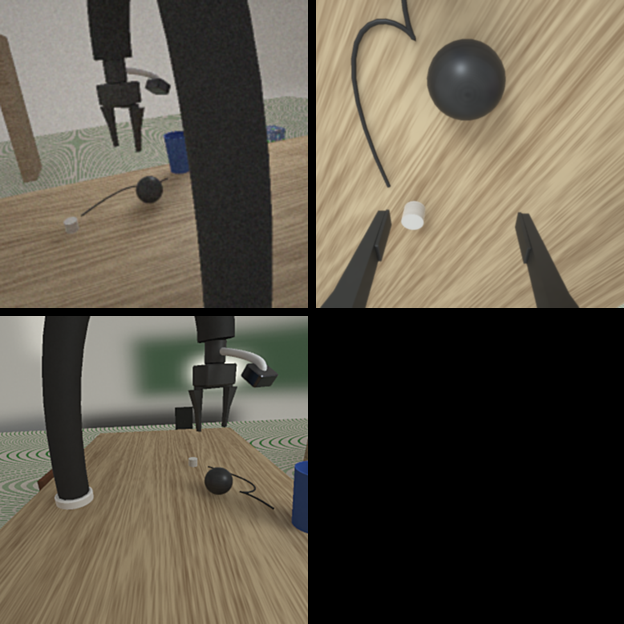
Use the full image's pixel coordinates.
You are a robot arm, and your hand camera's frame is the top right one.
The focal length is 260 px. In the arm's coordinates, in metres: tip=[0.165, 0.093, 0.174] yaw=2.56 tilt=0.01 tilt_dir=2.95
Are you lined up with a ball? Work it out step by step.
Ball: at (466, 79)
Where the gripper would land: (454, 111)
Gap right in the picture ≈ 0.008 m
Gap up in the picture ≈ 0.053 m
Picture right, in the arm's axes = (cos(yaw), sin(yaw)) = (cos(2.56), sin(2.56)) = (-0.836, 0.549)
Picture up, in the arm's axes = (-sin(yaw), cos(yaw)) = (-0.549, -0.836)
Move = gap right * picture right + gap up * picture up = 0.008 * (-0.836, 0.549) + 0.053 * (-0.549, -0.836) = (-0.036, -0.040) m
Target = tip + move = (0.165, 0.093) + (-0.036, -0.040) = (0.129, 0.053) m
Length of the move = sqrt((-0.036)^2 + (-0.040)^2) = 0.054 m
Lined up (within 0.02 m)? 0.054 >= 0.02, so no
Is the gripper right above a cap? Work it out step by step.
Cap: at (413, 215)
Where the gripper would land: (454, 111)
Gap right in the picture ≈ -0.047 m
Gap up in the picture ≈ -0.128 m
Picture right, in the arm's axes = (cos(yaw), sin(yaw)) = (cos(2.56), sin(2.56)) = (-0.836, 0.549)
Picture up, in the arm's axes = (-sin(yaw), cos(yaw)) = (-0.549, -0.836)
Move = gap right * picture right + gap up * picture up = -0.047 * (-0.836, 0.549) + (-0.128) * (-0.549, -0.836) = (0.110, 0.081) m
Target = tip + move = (0.165, 0.093) + (0.110, 0.081) = (0.275, 0.174) m
Length of the move = sqrt(0.110^2 + 0.081^2) = 0.137 m
Lined up (within 0.02 m)? 0.137 >= 0.02, so no
